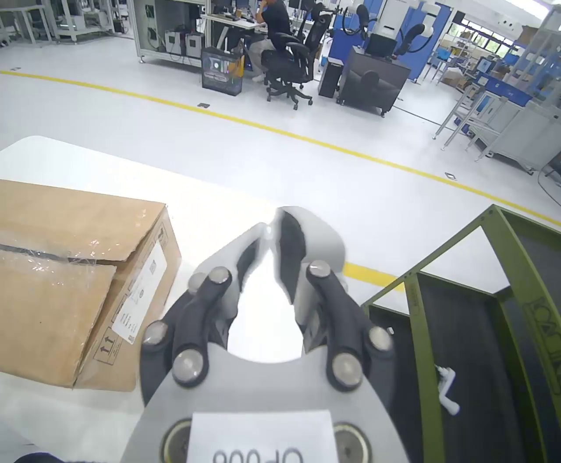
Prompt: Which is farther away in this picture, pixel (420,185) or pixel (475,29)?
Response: pixel (475,29)

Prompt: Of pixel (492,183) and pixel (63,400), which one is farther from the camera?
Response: pixel (492,183)

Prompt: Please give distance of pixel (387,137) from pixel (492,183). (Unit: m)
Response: 1.42

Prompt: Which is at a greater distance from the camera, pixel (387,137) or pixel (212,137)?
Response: pixel (387,137)

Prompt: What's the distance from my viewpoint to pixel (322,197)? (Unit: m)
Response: 1.63

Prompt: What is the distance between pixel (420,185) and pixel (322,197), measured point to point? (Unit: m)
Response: 1.16

